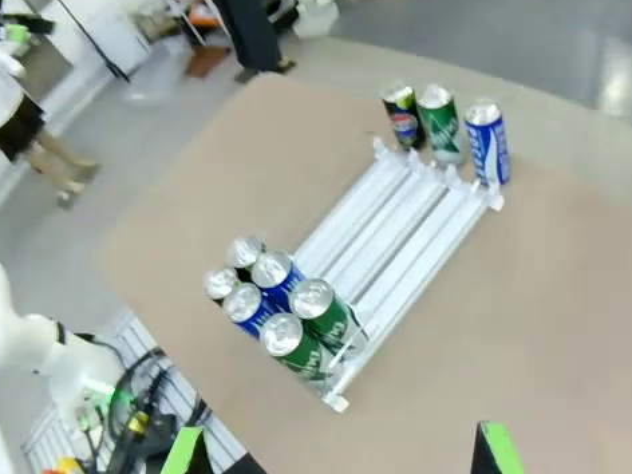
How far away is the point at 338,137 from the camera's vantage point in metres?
0.897

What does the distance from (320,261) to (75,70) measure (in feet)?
12.745

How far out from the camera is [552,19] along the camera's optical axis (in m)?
2.212

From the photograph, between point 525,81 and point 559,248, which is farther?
point 525,81

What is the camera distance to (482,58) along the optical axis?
221.9 centimetres

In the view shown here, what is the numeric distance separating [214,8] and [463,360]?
8.783ft

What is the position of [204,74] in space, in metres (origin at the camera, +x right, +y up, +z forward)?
(-0.779, 1.129, 3.197)

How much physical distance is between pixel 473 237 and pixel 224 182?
0.516 meters

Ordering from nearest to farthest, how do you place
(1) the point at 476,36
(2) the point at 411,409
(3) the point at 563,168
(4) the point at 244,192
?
1. (2) the point at 411,409
2. (4) the point at 244,192
3. (3) the point at 563,168
4. (1) the point at 476,36

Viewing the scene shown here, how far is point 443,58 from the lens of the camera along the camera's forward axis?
2326mm

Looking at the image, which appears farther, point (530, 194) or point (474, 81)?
point (474, 81)

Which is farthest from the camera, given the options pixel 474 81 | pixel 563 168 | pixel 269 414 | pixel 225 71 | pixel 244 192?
pixel 225 71

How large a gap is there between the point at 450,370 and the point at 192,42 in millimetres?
3473

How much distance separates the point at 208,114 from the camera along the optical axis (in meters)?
2.853

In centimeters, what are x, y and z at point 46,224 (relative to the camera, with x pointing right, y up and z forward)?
(-188.1, 12.4, 304.4)

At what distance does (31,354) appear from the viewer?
0.771 meters

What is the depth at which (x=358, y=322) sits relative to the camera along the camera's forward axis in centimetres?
60.3

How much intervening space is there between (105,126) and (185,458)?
12.505 ft

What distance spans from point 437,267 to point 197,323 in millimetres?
400

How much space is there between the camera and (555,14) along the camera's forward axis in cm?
223.1

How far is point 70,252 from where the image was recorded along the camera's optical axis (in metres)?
2.705

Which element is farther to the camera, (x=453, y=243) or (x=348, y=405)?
(x=453, y=243)

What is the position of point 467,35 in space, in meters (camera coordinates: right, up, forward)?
(0.787, 1.093, 2.370)
